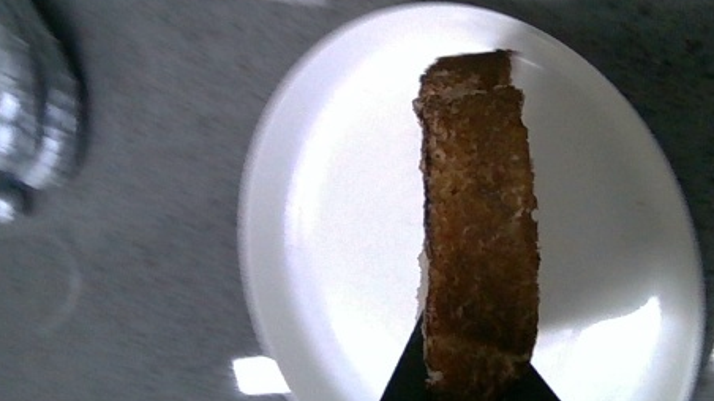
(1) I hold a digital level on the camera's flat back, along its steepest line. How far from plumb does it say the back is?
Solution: 49 degrees
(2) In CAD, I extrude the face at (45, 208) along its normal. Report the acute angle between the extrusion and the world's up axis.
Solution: 0 degrees
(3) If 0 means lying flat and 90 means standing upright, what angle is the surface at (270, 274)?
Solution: 53 degrees
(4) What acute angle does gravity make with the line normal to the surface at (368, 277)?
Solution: 3 degrees
